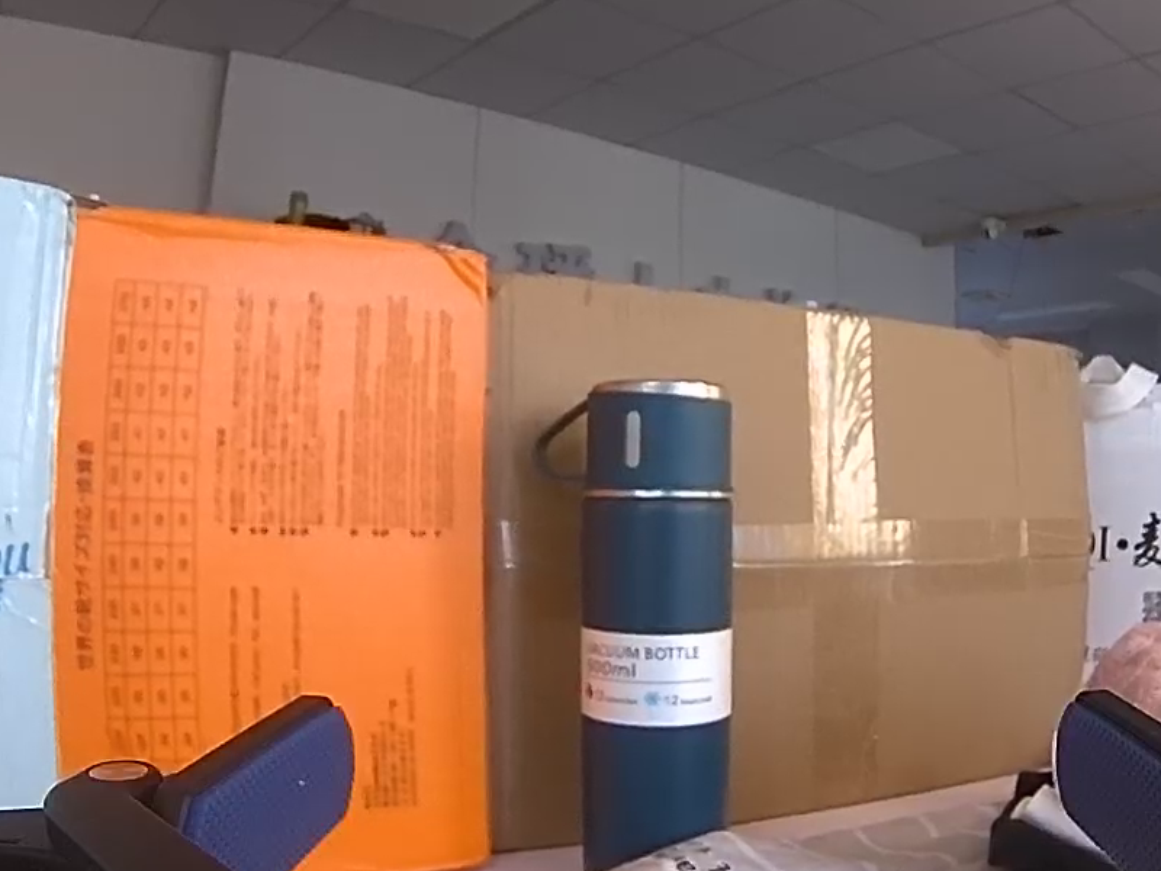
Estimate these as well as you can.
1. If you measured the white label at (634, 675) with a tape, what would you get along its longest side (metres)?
0.062 m
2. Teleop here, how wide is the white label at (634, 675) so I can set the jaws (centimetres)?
3.7 cm
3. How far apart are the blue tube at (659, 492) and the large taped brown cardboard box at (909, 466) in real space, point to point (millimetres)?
213 mm
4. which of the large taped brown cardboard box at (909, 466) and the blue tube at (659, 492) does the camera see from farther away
the large taped brown cardboard box
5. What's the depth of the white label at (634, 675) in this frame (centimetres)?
43.3 cm
